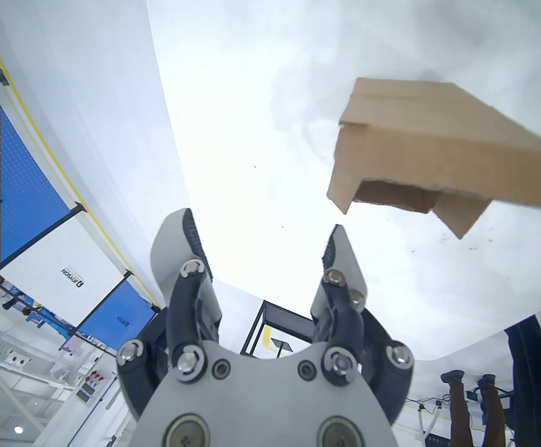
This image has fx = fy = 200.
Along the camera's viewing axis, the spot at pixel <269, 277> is 45.9 centimetres out.
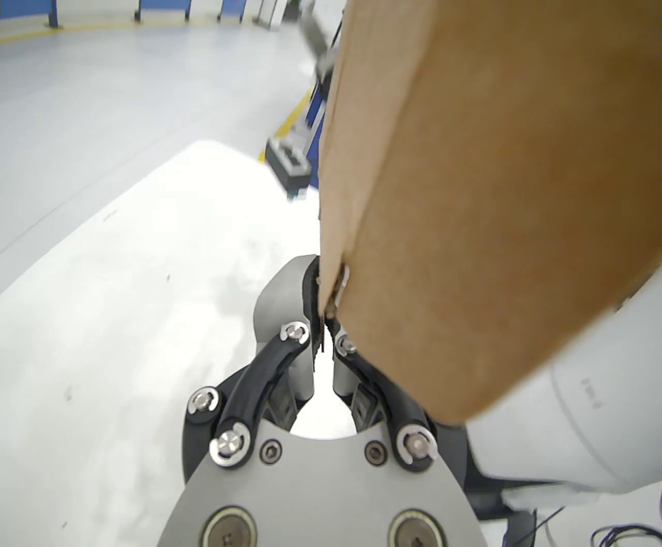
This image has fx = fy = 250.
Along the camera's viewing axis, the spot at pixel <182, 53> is 291.3 centimetres out.
